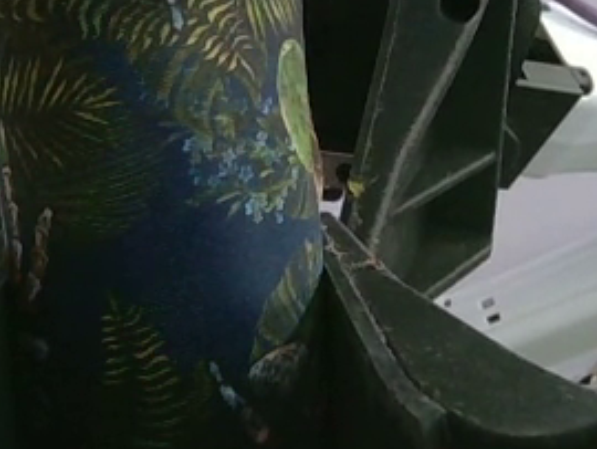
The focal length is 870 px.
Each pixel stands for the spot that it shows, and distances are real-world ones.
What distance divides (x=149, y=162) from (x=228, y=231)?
1.2cm

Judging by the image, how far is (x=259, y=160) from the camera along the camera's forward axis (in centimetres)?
10.2

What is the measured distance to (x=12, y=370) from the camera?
0.11 m

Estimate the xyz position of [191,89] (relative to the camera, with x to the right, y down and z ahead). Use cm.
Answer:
(-1.2, -1.5, 9.5)

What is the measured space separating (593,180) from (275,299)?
2.533ft

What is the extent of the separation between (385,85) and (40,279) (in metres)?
0.09

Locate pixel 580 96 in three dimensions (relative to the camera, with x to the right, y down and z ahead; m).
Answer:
(0.105, -0.048, 0.330)

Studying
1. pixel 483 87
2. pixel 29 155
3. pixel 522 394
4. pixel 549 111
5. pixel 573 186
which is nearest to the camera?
pixel 522 394

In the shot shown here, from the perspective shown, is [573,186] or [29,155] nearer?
[29,155]

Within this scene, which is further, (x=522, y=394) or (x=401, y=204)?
(x=401, y=204)

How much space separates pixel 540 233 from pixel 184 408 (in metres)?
0.79

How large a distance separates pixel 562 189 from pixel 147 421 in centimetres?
77.9

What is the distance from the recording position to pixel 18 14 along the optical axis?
92 millimetres

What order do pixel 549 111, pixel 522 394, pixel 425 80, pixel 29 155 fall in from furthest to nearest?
pixel 549 111
pixel 425 80
pixel 29 155
pixel 522 394

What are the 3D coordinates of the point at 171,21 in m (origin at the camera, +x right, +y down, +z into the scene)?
(-0.014, -0.022, 0.092)

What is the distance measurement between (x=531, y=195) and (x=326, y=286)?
759mm

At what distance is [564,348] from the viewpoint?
518 millimetres

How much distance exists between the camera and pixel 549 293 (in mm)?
512

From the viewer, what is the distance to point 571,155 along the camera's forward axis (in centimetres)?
36.0

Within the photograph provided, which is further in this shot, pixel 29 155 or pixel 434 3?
pixel 434 3

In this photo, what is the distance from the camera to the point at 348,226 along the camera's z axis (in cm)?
15.9

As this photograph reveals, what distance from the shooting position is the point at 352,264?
0.12 meters

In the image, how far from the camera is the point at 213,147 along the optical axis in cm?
9.8
